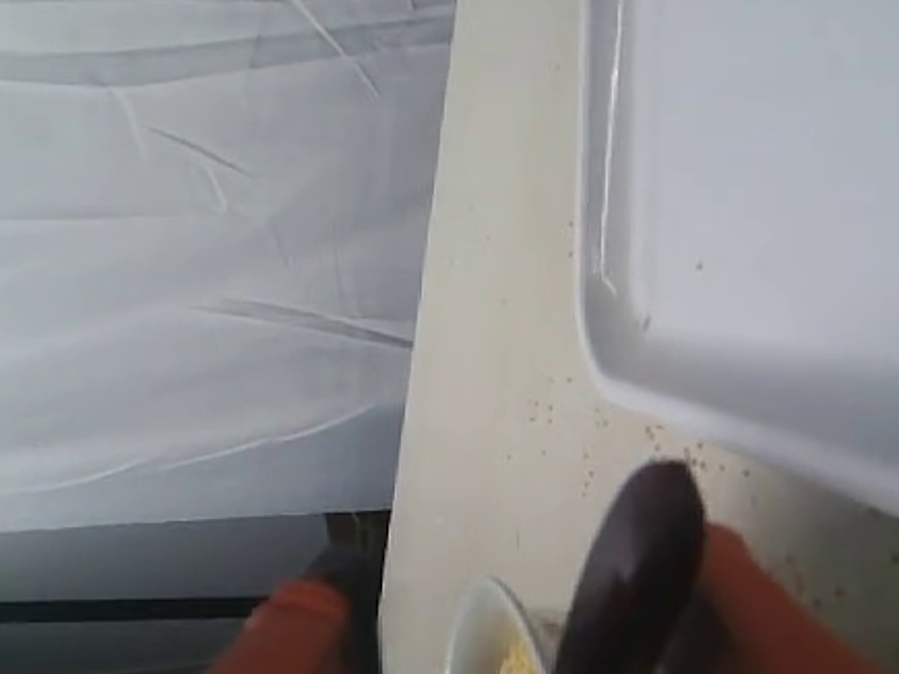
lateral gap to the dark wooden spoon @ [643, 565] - right 1.0cm
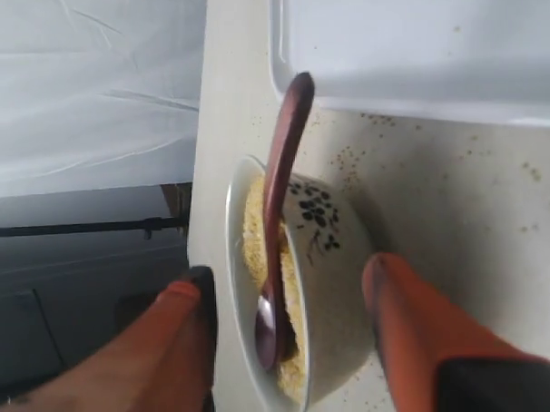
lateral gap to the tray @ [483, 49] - right 6.2cm
